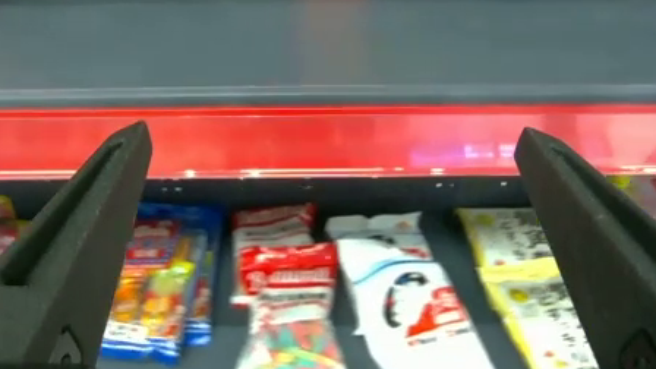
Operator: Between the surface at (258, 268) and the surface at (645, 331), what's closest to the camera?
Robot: the surface at (645, 331)
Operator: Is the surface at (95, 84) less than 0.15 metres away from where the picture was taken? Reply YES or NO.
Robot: NO
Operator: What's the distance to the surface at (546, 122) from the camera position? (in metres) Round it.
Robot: 0.27 metres
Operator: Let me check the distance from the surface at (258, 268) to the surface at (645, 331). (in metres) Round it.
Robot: 0.59 metres
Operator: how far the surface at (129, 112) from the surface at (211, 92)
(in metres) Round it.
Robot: 0.05 metres
